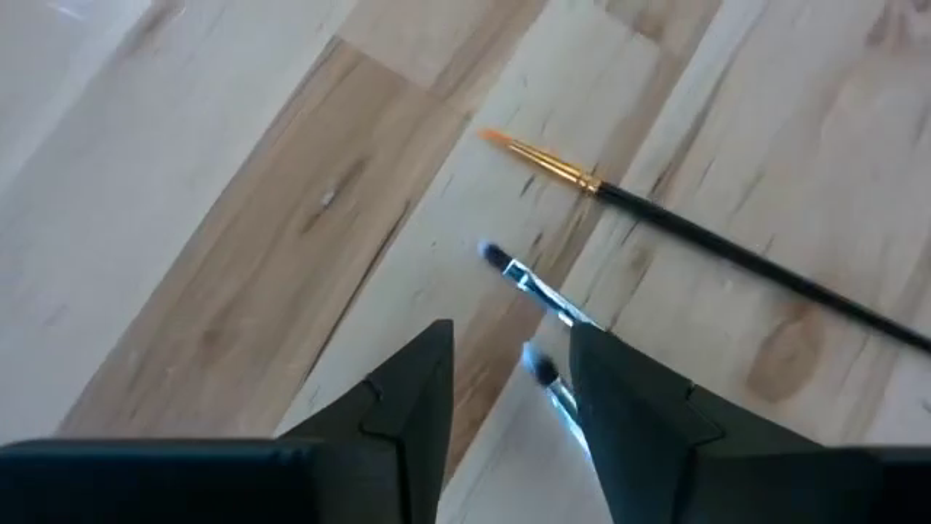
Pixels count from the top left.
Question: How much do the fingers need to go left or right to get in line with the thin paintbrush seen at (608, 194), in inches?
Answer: 1.1 inches to the right

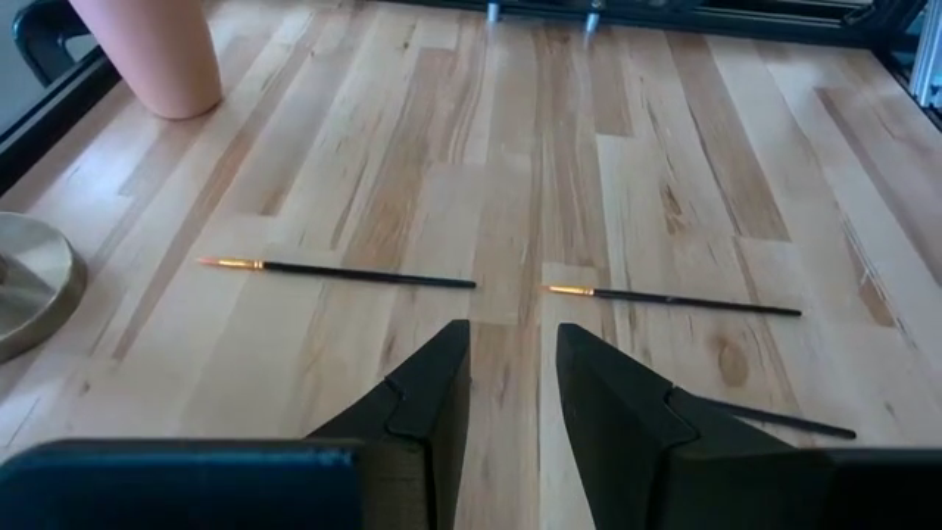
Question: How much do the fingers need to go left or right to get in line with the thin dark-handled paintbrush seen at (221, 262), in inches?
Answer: 6.6 inches to the left

